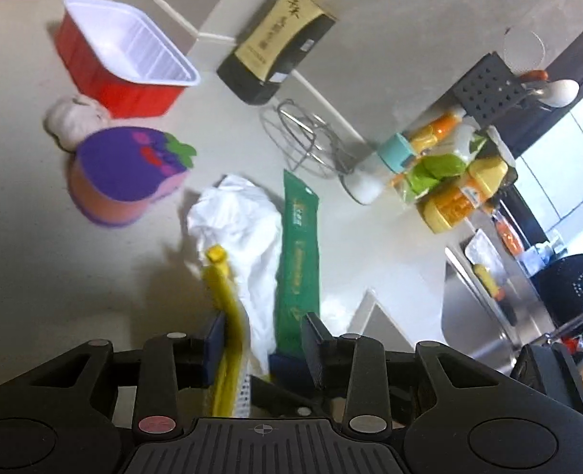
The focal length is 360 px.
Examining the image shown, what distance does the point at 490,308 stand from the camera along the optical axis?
0.814m

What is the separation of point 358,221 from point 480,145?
41.0 cm

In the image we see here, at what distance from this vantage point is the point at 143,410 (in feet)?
0.206

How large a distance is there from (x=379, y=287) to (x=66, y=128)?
375mm

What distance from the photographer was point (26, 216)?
181mm

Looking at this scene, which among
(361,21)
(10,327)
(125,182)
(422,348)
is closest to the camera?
(422,348)

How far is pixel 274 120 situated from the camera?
519mm

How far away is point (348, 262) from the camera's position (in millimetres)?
417

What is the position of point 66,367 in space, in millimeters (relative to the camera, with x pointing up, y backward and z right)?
(-34, -75, -57)

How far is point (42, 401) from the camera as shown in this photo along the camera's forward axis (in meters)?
0.057

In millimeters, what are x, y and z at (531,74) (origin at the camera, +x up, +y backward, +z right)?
(244, -415, 372)

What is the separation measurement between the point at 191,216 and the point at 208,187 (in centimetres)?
5.1

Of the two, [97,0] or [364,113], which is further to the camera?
[364,113]

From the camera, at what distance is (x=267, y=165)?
16.60 inches

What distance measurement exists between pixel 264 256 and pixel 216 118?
0.209 meters

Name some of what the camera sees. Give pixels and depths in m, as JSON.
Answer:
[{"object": "sink", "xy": [490, 301], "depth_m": 0.822}]

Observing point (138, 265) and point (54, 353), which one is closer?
point (54, 353)

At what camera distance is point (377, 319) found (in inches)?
14.88
